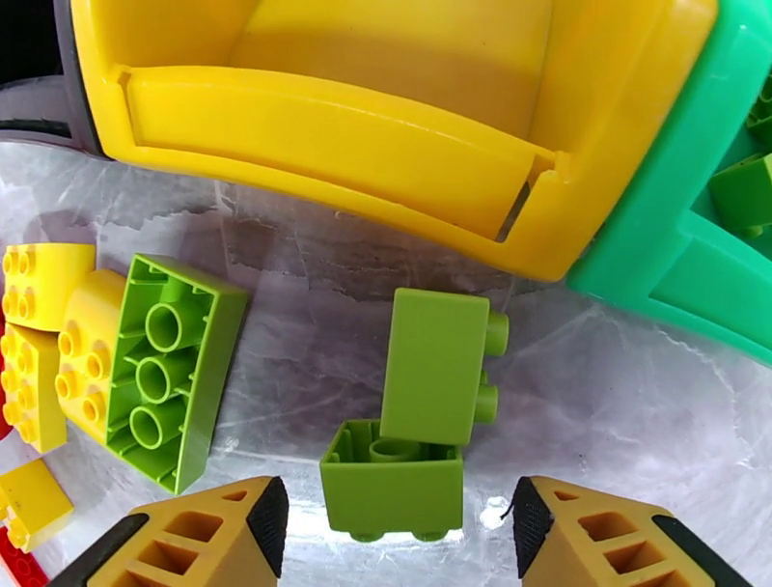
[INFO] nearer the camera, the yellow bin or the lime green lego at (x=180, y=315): the yellow bin
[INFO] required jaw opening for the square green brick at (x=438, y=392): 20 mm
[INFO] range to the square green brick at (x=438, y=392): 80 mm
